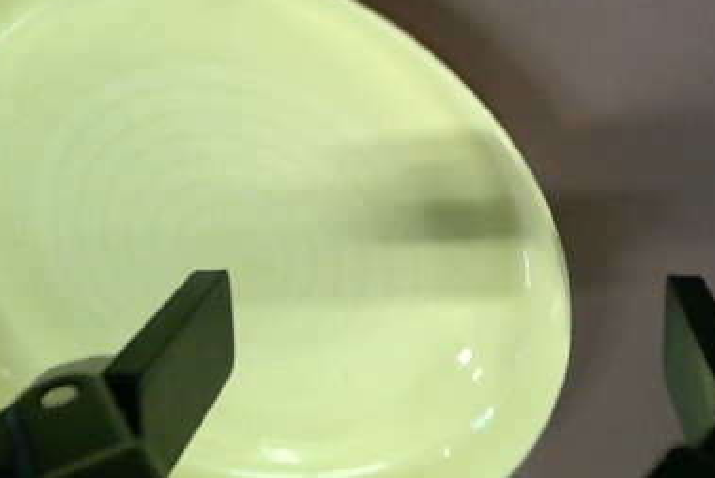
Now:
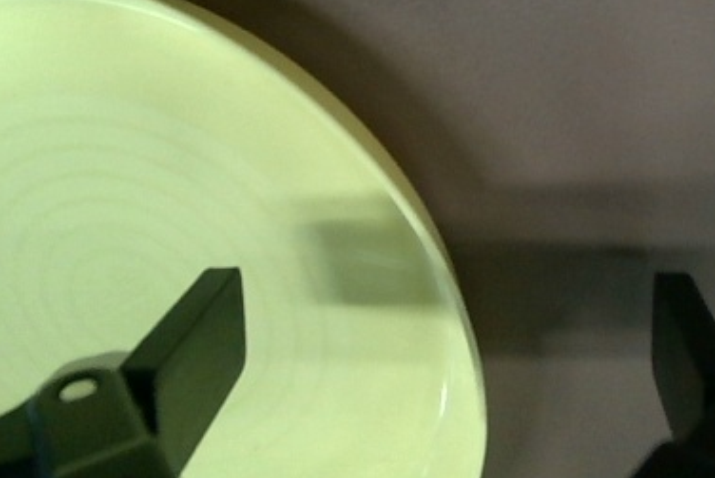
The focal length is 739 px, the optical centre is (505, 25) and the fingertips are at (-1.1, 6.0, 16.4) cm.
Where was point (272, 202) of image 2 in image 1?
[369, 150]
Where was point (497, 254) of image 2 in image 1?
[573, 186]
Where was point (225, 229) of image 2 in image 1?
[324, 177]
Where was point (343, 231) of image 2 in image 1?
[432, 174]
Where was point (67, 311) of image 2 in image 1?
[174, 261]
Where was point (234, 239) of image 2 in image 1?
[333, 185]
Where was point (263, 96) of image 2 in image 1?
[360, 52]
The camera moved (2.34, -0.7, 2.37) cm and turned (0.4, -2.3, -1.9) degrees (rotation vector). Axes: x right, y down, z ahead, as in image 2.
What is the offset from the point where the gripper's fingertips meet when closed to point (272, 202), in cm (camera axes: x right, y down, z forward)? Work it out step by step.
Match in image 1: (369, 150)
Lens distortion: small
Without the rotation = (369, 150) rotated by (-0.4, 2.3, 1.9) degrees = (395, 150)
Disparity in x = 395 - 272 = 123 px
Pixels from centre = 395 - 505 = -110 px
Depth = (focal length × move right - pixels from centre × move ahead) / disparity = (739 × 2.34 - (-110) × 2.37) / 123 = (1729.26 - (-260.7)) / 123 = 1989.96 / 123 = 16.2 cm
Right of the camera = (x - centre x) × depth / focal length = (272 - 505) × 16.2 / 739 = -5.1 cm
Down from the camera = (y - centre y) × depth / focal length = (202 - 25) × 16.2 / 739 = 3.9 cm
From the fingertips = (right, down, depth) - fingertips = (-5.1, 3.9, 16.2) - (-1.1, 6.0, 16.4) = (-4.0, -2.1, -0.2) cm
If I closed now, would that point be between the fingertips? no
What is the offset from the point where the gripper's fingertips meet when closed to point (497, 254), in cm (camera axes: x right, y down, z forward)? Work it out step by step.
Match in image 1: (573, 186)
Lens distortion: small
Without the rotation = (573, 186) rotated by (-0.4, 2.3, 1.9) degrees = (598, 195)
Disparity in x = 598 - 497 = 101 px
Pixels from centre = 598 - 505 = 93 px
Depth = (focal length × move right - pixels from centre × move ahead) / disparity = (739 × 2.34 - 93 × 2.37) / 101 = (1729.26 - 220.41) / 101 = 1508.85 / 101 = 14.9 cm
Right of the camera = (x - centre x) × depth / focal length = (497 - 505) × 14.9 / 739 = -0.2 cm
Down from the camera = (y - centre y) × depth / focal length = (254 - 25) × 14.9 / 739 = 4.6 cm
From the fingertips = (right, down, depth) - fingertips = (-0.2, 4.6, 14.9) - (-1.1, 6.0, 16.4) = (0.9, -1.4, -1.5) cm
If I closed now, would that point be between the fingertips? maybe
